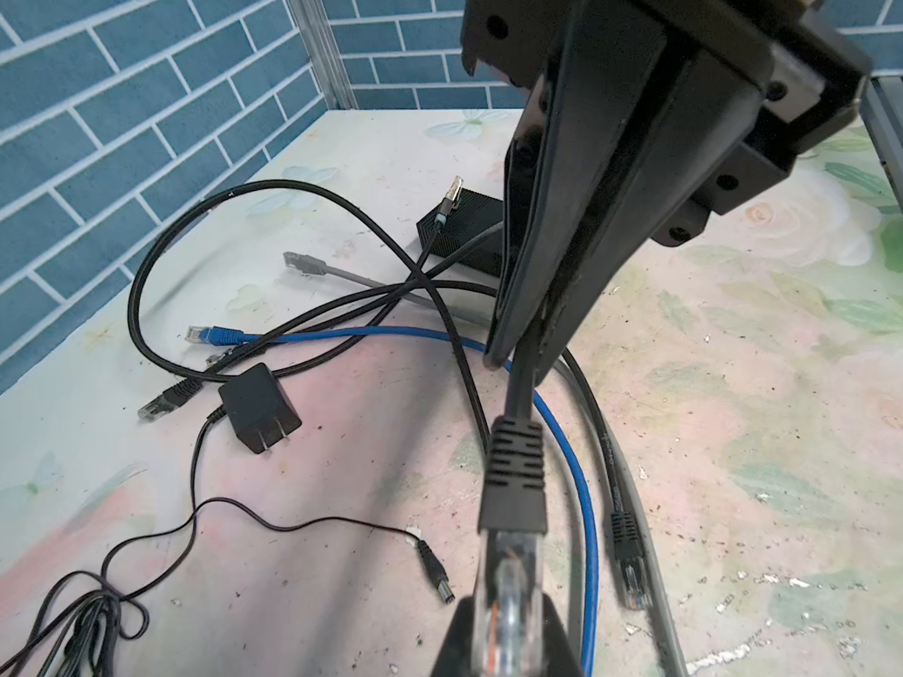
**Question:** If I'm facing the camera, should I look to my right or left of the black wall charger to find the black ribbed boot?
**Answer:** Left

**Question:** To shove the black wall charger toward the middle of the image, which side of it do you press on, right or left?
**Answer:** Left

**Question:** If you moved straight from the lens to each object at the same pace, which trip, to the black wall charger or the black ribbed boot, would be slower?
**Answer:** The black wall charger

